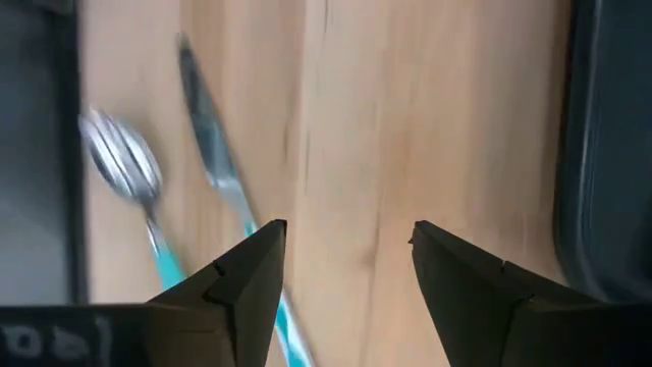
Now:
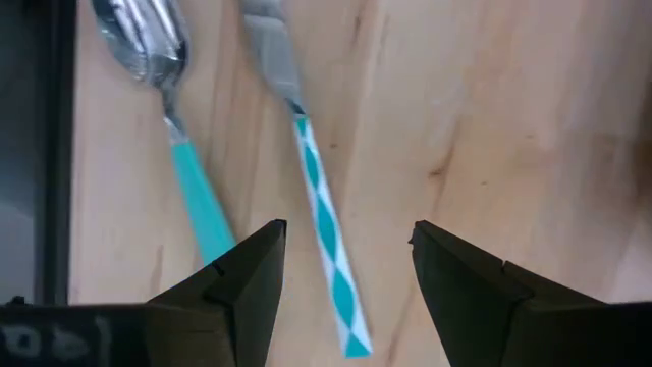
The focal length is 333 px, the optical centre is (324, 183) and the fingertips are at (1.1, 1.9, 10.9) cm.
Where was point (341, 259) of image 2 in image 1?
[294, 337]
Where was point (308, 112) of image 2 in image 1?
[253, 214]
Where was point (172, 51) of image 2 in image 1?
[146, 173]
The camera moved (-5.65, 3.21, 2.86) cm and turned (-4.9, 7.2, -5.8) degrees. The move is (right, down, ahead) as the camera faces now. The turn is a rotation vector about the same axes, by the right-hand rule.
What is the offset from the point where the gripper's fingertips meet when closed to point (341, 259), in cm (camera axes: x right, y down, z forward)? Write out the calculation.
Same point in image 1: (294, 337)
Lens distortion: small
Without the rotation = (294, 337) rotated by (4.9, -7.2, 5.8) degrees = (239, 301)
Parallax in x = 239 - 341 = -102 px
Pixels from centre = 239 - 324 = -85 px
Depth = (focal length · move right - pixels from centre · move ahead) / parallax = (333 · (-5.65) - (-85) · 2.86) / (-102) = (-1881.45 - (-243.1)) / (-102) = -1638.35 / (-102) = 16.1 cm
Right of the camera = (x - centre x) · depth / focal length = (341 - 324) · 16.1 / 333 = 0.8 cm
Down from the camera = (y - centre y) · depth / focal length = (259 - 183) · 16.1 / 333 = 3.7 cm
From the fingertips = (right, down, depth) - fingertips = (0.8, 3.7, 16.1) - (1.1, 1.9, 10.9) = (-0.3, 1.8, 5.2) cm
Between the fingers? no
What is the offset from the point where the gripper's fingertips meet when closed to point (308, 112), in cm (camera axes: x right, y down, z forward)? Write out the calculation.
Same point in image 1: (253, 214)
Lens distortion: small
Without the rotation = (253, 214) rotated by (4.9, -7.2, 5.8) degrees = (207, 176)
Parallax in x = 207 - 308 = -101 px
Pixels from centre = 207 - 324 = -117 px
Depth = (focal length · move right - pixels from centre · move ahead) / parallax = (333 · (-5.65) - (-117) · 2.86) / (-101) = (-1881.45 - (-334.62)) / (-101) = -1546.83 / (-101) = 15.3 cm
Right of the camera = (x - centre x) · depth / focal length = (308 - 324) · 15.3 / 333 = -0.7 cm
Down from the camera = (y - centre y) · depth / focal length = (112 - 183) · 15.3 / 333 = -3.3 cm
From the fingertips = (right, down, depth) - fingertips = (-0.7, -3.3, 15.3) - (1.1, 1.9, 10.9) = (-1.8, -5.2, 4.4) cm
Between the fingers? no
